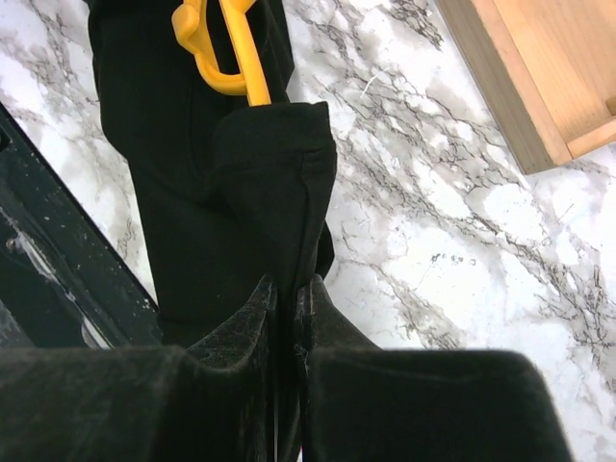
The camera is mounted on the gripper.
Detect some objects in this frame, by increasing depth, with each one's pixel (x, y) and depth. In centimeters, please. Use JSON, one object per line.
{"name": "yellow plastic hanger", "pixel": [189, 19], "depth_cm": 13.5}
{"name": "wooden box", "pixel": [545, 70], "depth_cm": 35.2}

